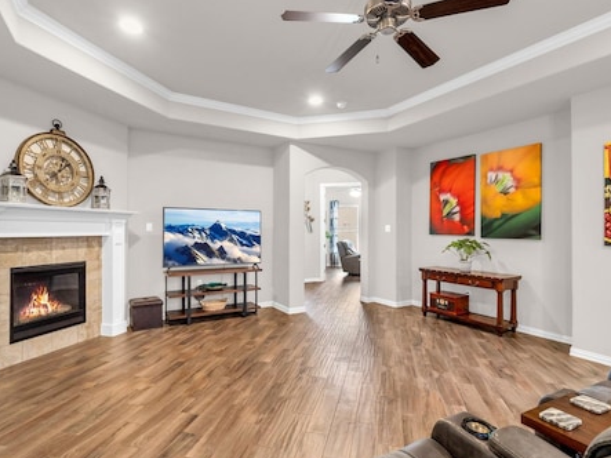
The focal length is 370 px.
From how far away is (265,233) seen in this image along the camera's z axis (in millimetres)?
5942

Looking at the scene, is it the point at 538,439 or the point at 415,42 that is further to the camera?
the point at 415,42

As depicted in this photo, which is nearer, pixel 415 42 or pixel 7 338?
pixel 415 42

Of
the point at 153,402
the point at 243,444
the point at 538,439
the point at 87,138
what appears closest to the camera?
the point at 538,439

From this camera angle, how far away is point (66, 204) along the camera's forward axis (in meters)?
3.95

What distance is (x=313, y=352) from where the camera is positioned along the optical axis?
390 centimetres

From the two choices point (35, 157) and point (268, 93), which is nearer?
point (35, 157)

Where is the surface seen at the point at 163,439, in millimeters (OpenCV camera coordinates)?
(-887, 1311, 2312)

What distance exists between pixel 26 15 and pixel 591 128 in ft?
16.6

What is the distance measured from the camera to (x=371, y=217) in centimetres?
642

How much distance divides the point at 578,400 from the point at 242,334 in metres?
3.44

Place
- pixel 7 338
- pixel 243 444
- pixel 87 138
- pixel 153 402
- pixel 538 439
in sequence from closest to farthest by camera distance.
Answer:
pixel 538 439
pixel 243 444
pixel 153 402
pixel 7 338
pixel 87 138

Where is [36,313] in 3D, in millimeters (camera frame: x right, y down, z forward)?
(-2708, 851, 3690)

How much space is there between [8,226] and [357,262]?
752 centimetres

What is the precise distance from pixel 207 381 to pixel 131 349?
1246mm

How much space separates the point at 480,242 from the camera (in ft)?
16.8

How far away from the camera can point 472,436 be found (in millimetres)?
1381

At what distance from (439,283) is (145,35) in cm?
467

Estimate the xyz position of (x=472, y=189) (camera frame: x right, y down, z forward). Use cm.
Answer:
(237, -56, 518)

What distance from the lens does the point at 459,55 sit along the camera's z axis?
345 centimetres

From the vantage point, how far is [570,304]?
4204 millimetres

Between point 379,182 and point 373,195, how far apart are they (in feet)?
0.81

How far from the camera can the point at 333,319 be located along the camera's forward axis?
209 inches
